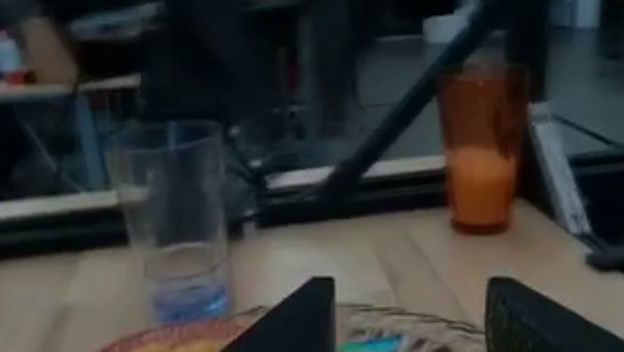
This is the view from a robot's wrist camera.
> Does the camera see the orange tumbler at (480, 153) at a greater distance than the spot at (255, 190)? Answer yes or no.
no
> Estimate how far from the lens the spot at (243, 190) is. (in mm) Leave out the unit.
690
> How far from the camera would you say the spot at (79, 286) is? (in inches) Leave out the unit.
22.8
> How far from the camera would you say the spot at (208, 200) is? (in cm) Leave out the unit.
48.1
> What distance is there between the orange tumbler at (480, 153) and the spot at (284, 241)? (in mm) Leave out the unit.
211
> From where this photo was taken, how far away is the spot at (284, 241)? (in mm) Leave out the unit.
639
